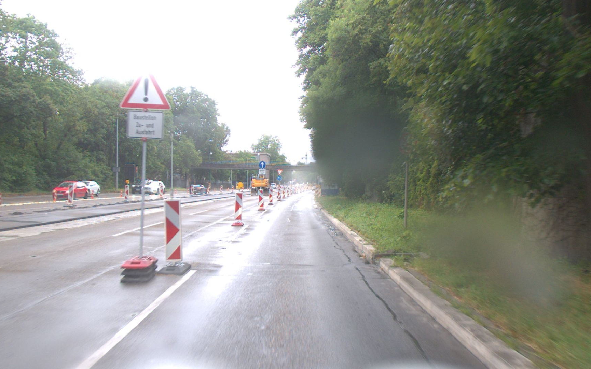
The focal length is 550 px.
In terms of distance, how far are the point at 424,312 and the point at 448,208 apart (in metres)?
12.9

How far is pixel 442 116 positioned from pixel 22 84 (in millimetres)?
45361

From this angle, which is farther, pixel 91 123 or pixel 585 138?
pixel 91 123

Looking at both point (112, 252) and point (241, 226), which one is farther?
point (241, 226)

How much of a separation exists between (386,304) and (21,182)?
49.7 meters

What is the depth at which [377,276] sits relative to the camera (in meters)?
9.53

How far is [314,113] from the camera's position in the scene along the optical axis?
33242 millimetres

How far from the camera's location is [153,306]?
7.03 metres

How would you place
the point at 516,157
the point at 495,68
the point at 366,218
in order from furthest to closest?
the point at 366,218, the point at 516,157, the point at 495,68

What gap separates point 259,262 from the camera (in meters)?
11.1

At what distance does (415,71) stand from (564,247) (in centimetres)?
401

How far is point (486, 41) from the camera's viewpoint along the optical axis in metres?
5.82

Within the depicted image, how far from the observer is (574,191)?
30.3ft

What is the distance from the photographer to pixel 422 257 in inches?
385

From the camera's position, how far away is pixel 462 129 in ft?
26.5

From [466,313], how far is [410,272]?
9.40ft

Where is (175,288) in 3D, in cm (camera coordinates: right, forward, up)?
(-177, 817, -147)

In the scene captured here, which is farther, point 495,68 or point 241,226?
point 241,226

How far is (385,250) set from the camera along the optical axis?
12.0 meters

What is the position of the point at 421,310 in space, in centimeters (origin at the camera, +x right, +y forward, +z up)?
(159, 695, -152)

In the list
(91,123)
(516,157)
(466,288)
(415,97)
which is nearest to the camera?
(466,288)

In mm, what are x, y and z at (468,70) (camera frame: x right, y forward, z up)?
(2206, 6999, 1379)

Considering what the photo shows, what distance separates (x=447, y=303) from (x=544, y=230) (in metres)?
4.20
